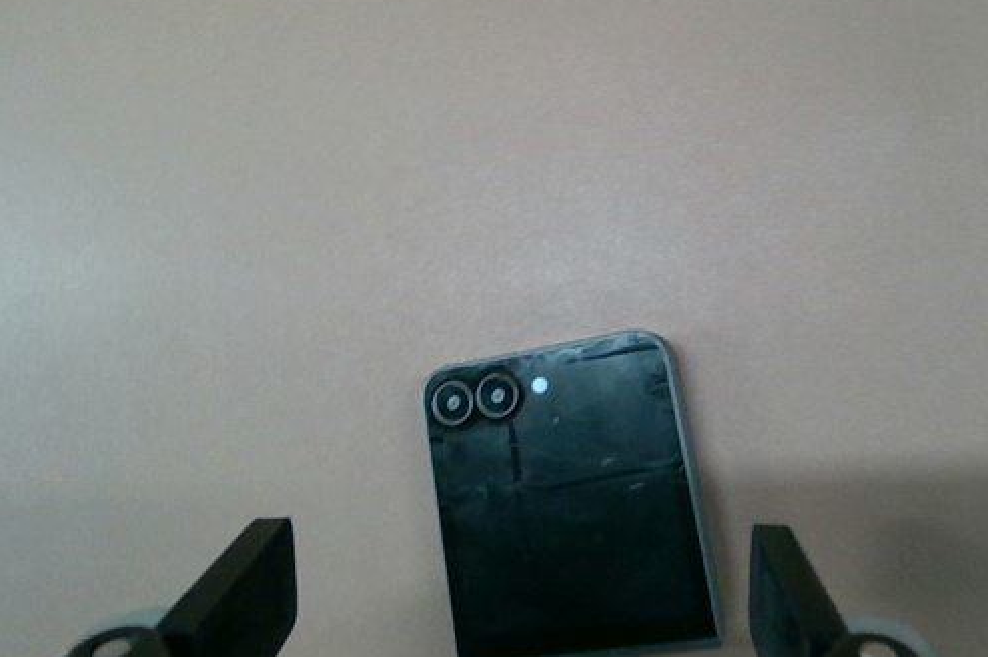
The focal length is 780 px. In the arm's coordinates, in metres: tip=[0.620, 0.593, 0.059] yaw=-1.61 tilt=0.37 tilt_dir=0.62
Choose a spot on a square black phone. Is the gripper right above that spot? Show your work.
Square black phone: pixel (564, 473)
Spot straight below the gripper: (583, 509)
Gap right in the picture ~ -0.005 m
Gap up in the picture ~ 0.010 m
Picture right, in the arm's axes = (cos(yaw), sin(yaw)) = (cos(-1.61), sin(-1.61)) = (-0.039, -0.999)
Picture up, in the arm's axes = (-sin(yaw), cos(yaw)) = (0.999, -0.039)
Move = gap right * picture right + gap up * picture up = -0.005 * (-0.039, -0.999) + 0.010 * (0.999, -0.039) = (0.010, 0.005) m
New position = tip + move = (0.620, 0.593) + (0.010, 0.005) = (0.630, 0.598) m
Distance to move = sqrt(0.010**2 + 0.005**2) = 0.011 m
Lined up (within 0.02 m)? 0.011 < 0.02, so yes
